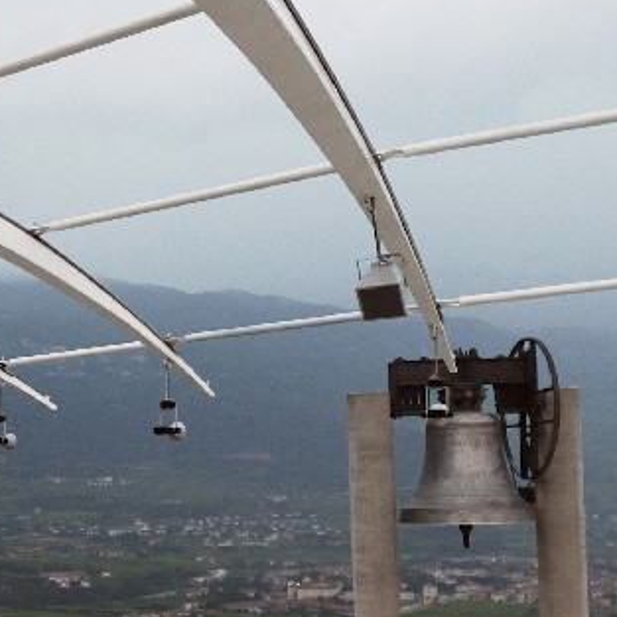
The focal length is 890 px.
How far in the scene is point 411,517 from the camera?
54.4 ft

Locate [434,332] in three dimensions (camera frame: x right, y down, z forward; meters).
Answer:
(1.93, 0.40, 14.27)

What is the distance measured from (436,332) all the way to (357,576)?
258 inches

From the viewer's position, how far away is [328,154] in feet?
26.5

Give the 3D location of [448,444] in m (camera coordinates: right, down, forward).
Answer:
(2.63, 2.59, 17.09)

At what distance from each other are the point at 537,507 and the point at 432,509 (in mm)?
3507

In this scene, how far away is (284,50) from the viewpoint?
20.3 feet

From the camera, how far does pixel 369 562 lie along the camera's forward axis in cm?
1815

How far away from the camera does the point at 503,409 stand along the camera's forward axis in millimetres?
18906

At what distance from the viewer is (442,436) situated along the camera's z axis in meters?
17.2

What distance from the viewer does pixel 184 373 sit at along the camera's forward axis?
50.5 feet

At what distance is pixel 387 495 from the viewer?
1853 cm

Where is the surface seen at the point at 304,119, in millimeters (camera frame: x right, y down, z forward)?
(-53, -1454, 7280)

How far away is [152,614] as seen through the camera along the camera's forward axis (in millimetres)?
72053
